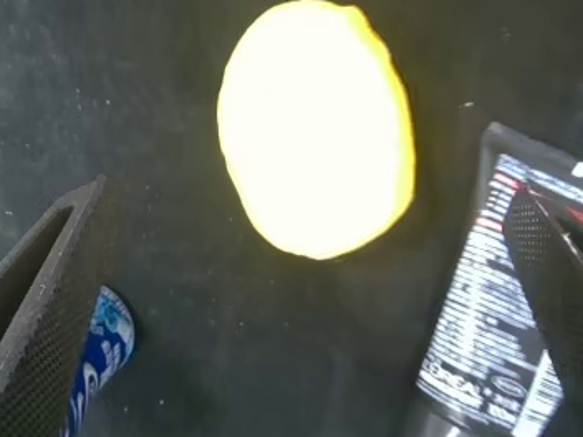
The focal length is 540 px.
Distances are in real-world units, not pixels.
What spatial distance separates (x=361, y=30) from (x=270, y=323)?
12.6 cm

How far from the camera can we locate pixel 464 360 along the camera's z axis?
0.614ft

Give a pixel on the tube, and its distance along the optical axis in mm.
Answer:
[522, 338], 186 mm

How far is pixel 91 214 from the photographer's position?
0.11 metres

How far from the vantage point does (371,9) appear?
19.0 cm

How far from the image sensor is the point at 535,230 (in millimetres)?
118

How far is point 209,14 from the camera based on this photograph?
0.19m

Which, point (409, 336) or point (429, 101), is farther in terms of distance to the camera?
point (409, 336)

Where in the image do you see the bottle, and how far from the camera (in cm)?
[100, 356], 20.3 cm

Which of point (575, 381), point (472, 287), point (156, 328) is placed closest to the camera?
point (575, 381)

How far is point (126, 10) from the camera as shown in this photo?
19.6cm

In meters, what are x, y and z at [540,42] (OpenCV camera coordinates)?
(0.085, -0.060, 0.189)

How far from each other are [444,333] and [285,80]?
0.11 meters

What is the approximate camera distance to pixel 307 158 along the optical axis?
0.505 ft

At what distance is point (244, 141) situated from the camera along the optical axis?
0.16 m

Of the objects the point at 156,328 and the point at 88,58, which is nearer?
the point at 88,58

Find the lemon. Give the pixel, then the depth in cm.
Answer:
(315, 124), 15.1 cm

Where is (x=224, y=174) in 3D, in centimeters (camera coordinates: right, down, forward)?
(-2.6, -1.7, 21.0)

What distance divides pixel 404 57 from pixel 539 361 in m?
0.12
